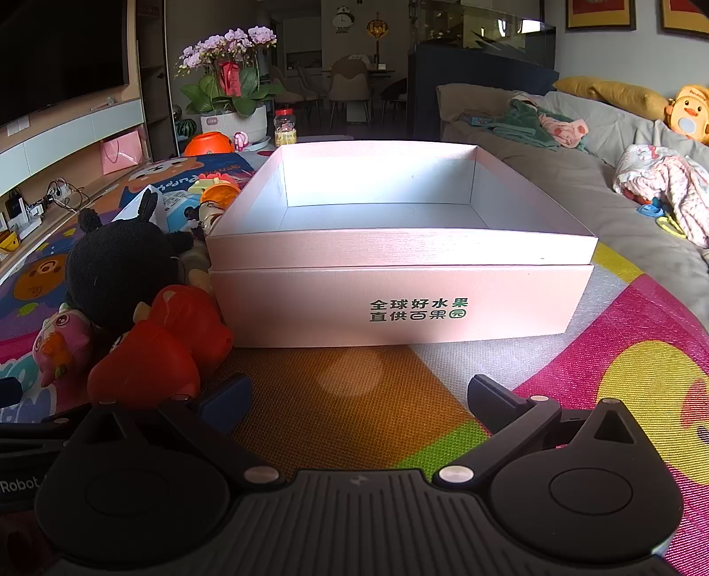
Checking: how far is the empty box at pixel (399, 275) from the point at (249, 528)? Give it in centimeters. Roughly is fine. 12 cm
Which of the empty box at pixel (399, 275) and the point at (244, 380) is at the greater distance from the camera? The empty box at pixel (399, 275)
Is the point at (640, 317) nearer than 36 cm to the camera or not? Yes
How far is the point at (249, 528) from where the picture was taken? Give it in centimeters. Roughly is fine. 4 cm
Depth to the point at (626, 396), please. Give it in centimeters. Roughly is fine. 13 cm
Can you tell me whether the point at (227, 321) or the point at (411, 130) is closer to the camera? The point at (227, 321)
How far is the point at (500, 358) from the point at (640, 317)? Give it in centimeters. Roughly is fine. 13 cm
